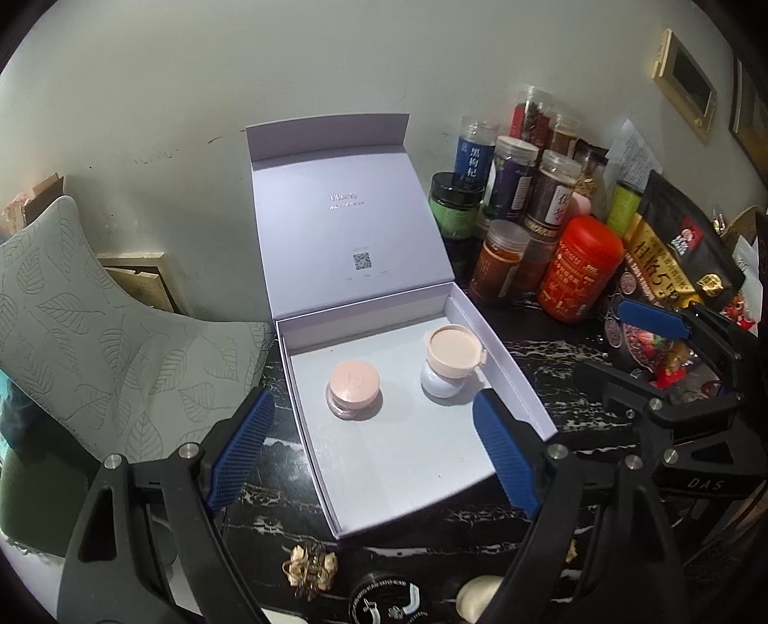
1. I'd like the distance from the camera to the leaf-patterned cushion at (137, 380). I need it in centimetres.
54.0 cm
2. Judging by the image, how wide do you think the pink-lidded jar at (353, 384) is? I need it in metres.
0.054 m
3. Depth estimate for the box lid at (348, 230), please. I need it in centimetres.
34.8 cm
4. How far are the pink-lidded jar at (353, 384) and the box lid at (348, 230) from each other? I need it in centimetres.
18.1 cm
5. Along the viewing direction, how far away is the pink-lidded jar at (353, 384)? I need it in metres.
0.288 m
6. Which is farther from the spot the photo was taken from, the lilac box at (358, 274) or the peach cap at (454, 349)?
the lilac box
